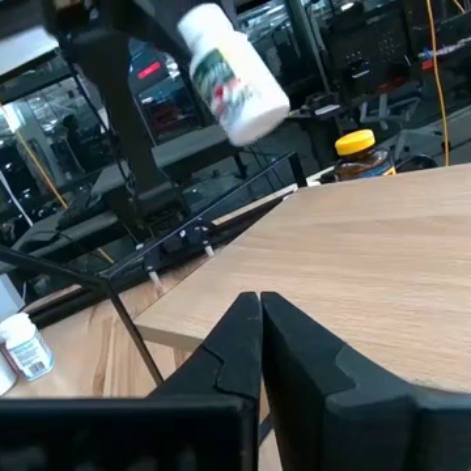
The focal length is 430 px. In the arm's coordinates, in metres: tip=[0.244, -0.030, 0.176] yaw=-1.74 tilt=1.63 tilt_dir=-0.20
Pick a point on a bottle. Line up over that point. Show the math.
Bottle: pixel (244, 96)
Spot straight below the gripper: (326, 457)
Offset right in the picture ≈ 0.024 m, after correcting for the viewing angle (in raw pixels, the point is left of the landing spot)
Offset up in the picture ≈ 0.214 m
Picture right, in the arm's axes = (cos(yaw), sin(yaw)) = (cos(-1.74), sin(-1.74)) = (-0.168, -0.986)
Picture up, in the arm's axes = (-sin(yaw), cos(yaw)) = (0.986, -0.168)
Move = offset right × picture right + offset up × picture up = 0.024 × (-0.168, -0.986) + 0.214 × (0.986, -0.168) = (0.207, -0.060) m
New position = tip + move = (0.244, -0.030) + (0.207, -0.060) = (0.451, -0.090) m
Distance to move = √(0.207² + (-0.060)²) = 0.216 m
Lined up before the move (within 0.02 m)? 0.216 ≥ 0.02, so no
